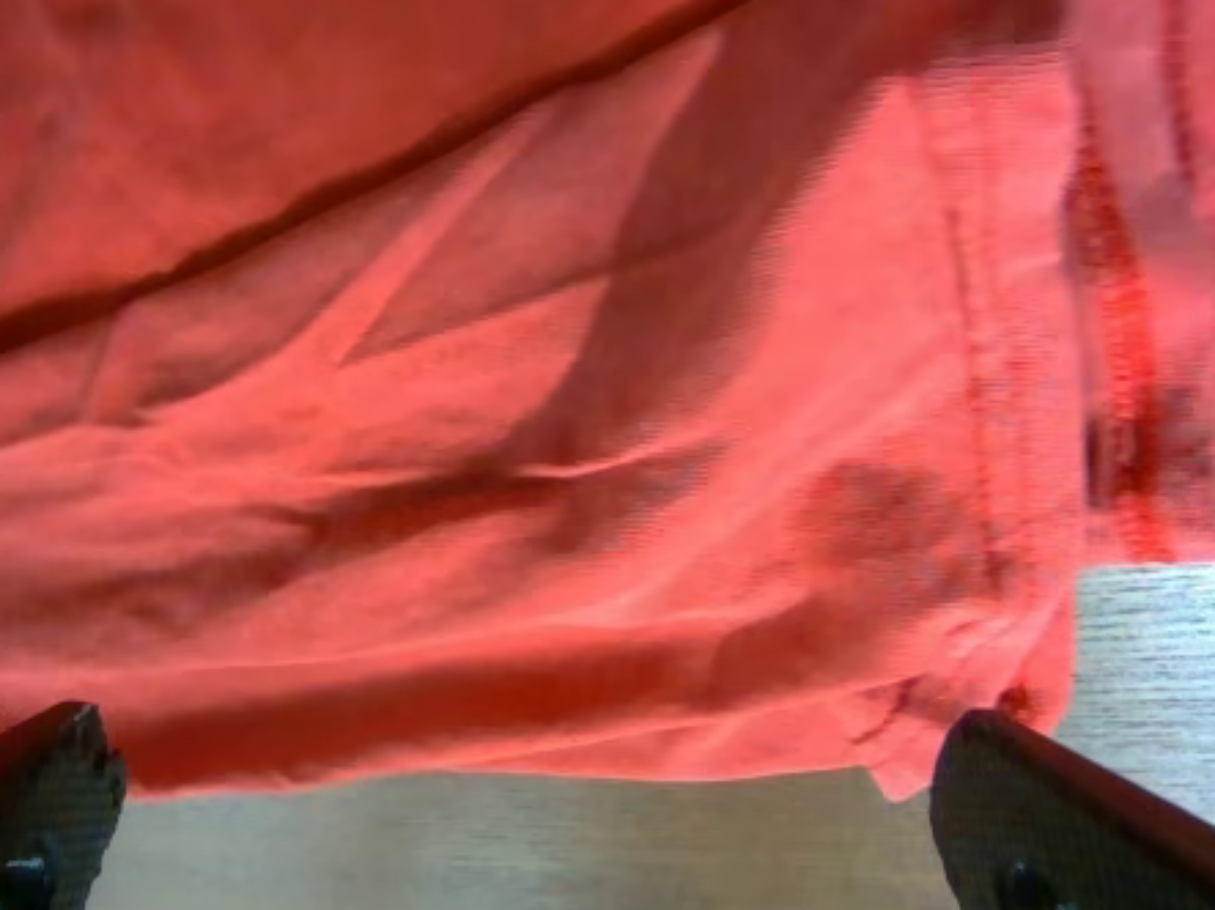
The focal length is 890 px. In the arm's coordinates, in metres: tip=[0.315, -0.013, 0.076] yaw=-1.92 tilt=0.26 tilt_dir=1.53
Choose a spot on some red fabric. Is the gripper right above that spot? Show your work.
Red fabric: pixel (451, 352)
Going straight down, the gripper lands at: (631, 420)
Error right in the image ≈ -0.035 m
Error up in the image ≈ 0.006 m
Image right, in the arm's axes = (cos(yaw), sin(yaw)) = (cos(-1.92), sin(-1.92)) = (-0.342, -0.940)
Image up, in the arm's axes = (-sin(yaw), cos(yaw)) = (0.940, -0.342)
Move = error right * image right + error up * image up = -0.035 * (-0.342, -0.940) + 0.006 * (0.940, -0.342) = (0.018, 0.031) m
Target = tip + move = (0.315, -0.013) + (0.018, 0.031) = (0.333, 0.018) m
Distance to move = sqrt(0.018^2 + 0.031^2) = 0.036 m
Lined up (within 0.02 m)? 0.036 >= 0.02, so no
